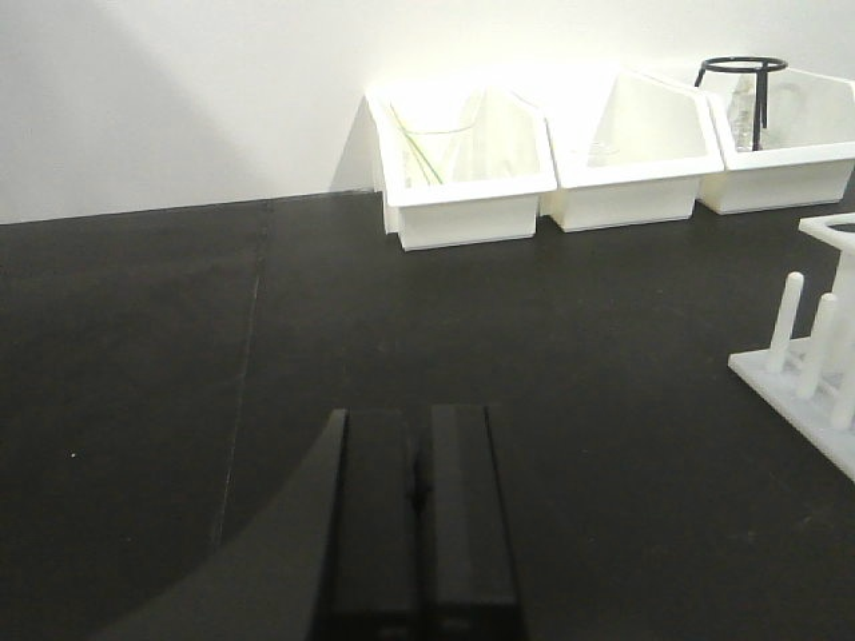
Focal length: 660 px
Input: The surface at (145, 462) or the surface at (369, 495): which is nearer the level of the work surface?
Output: It's the surface at (145, 462).
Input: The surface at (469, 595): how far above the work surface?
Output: Its height is 19.5 cm.
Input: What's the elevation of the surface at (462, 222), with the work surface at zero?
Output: It's 2.6 cm up.
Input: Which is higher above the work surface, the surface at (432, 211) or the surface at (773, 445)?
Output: It's the surface at (432, 211).
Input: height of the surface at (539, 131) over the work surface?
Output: Its height is 10.0 cm.
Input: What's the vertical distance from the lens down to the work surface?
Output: It's 25.8 cm up.
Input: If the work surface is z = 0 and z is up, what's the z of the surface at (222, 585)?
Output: It's 20.0 cm up.
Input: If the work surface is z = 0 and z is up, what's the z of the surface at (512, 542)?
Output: It's 19.3 cm up.
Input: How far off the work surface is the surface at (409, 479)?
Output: Its height is 19.0 cm.
